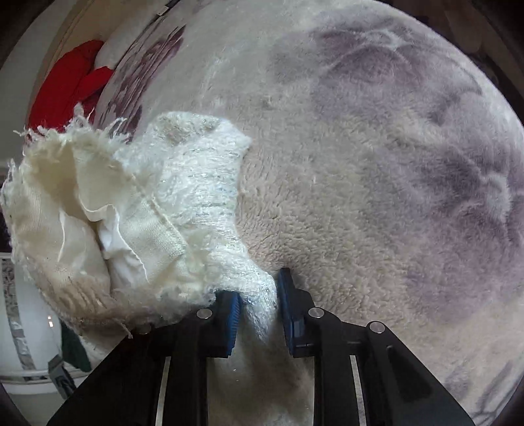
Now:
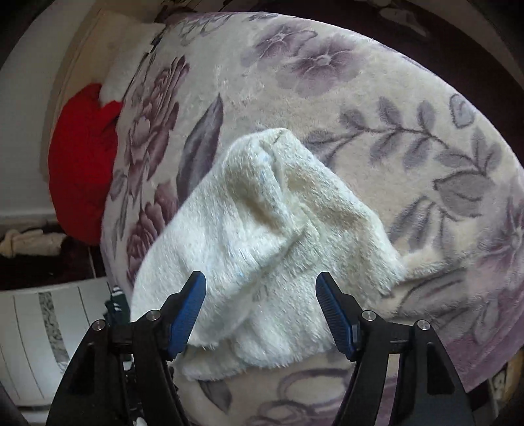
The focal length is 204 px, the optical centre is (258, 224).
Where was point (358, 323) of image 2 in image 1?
on the gripper
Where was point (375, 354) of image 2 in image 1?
on the gripper
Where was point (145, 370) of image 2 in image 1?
on the gripper
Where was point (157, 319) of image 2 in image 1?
on the gripper
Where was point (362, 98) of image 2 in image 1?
out of view
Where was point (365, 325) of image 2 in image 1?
on the gripper
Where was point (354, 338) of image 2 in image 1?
on the gripper
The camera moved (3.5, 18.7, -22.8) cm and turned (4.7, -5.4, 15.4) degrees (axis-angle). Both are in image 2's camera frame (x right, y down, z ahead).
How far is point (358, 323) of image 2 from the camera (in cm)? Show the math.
In image 1: it moves with the camera, so can't triangulate
Depth ≈ 7.1 cm
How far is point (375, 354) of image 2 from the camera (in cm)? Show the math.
In image 1: it moves with the camera, so can't triangulate
Depth ≈ 5.3 cm
